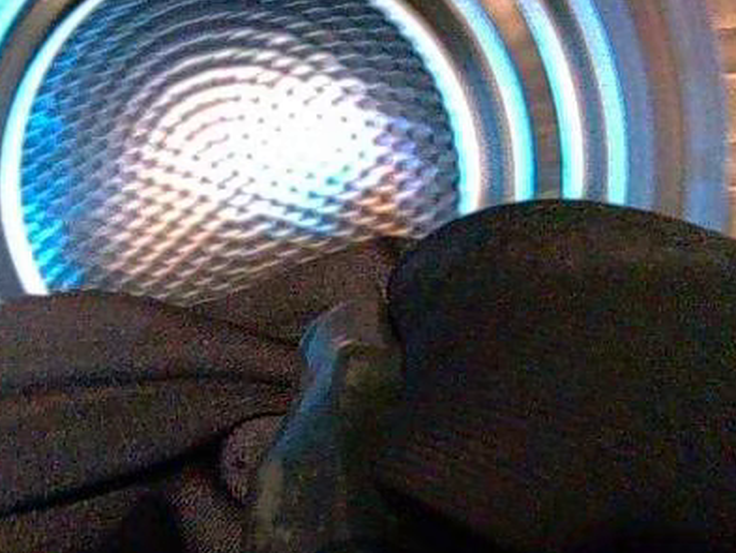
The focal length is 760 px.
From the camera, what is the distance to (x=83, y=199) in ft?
1.41

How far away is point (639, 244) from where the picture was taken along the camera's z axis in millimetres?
73

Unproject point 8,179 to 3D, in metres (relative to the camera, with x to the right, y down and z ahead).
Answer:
(-0.211, -0.057, 0.428)

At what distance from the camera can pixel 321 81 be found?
48.4 centimetres

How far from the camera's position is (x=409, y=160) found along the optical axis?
1.608ft

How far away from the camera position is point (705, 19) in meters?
0.41

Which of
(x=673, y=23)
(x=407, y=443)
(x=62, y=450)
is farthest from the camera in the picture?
(x=673, y=23)

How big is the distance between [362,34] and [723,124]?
213 mm

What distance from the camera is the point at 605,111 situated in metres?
0.45

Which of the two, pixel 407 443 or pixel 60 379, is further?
pixel 60 379

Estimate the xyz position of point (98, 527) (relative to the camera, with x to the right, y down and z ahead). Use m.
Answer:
(-0.031, 0.029, 0.082)

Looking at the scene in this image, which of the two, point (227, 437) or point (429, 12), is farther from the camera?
point (429, 12)

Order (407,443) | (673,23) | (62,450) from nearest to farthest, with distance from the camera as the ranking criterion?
1. (407,443)
2. (62,450)
3. (673,23)

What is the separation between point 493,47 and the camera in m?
0.47

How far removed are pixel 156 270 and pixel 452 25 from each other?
23.2 centimetres

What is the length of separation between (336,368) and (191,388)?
0.111 ft

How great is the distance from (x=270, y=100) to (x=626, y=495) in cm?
45.1

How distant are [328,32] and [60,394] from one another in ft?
1.41

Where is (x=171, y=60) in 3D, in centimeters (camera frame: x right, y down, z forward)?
(-12.7, -13.9, 48.4)

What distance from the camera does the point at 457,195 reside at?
1.600ft

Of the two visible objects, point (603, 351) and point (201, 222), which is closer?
point (603, 351)

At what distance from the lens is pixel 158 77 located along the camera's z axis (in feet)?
1.59

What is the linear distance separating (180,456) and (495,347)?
0.149 ft
